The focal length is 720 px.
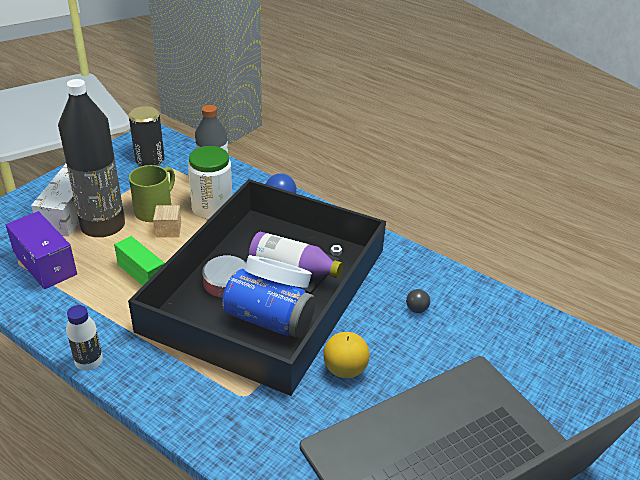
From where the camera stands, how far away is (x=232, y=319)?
1250mm

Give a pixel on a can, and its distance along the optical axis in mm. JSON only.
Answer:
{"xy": [146, 136], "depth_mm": 1558}

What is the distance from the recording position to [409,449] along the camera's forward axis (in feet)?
3.44

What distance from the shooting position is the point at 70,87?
124.1 centimetres

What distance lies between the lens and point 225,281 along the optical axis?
1.27 metres

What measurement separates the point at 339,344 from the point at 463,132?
230.1 cm

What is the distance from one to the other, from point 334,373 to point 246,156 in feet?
6.54

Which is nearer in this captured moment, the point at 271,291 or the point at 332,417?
the point at 332,417

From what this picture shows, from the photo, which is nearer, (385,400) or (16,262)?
(385,400)

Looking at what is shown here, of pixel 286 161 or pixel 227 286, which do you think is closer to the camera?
pixel 227 286

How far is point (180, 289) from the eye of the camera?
4.277 ft

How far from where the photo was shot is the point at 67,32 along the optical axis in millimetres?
3918

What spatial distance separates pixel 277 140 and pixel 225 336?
209.5 centimetres

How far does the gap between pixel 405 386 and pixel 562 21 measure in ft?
10.97

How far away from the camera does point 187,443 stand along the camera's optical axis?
3.461 ft

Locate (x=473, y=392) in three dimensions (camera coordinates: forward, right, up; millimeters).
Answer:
(1134, 243, -241)

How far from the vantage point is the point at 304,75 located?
3.63 metres

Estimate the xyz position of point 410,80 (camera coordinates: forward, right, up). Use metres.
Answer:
(3.629, 0.458, 0.807)
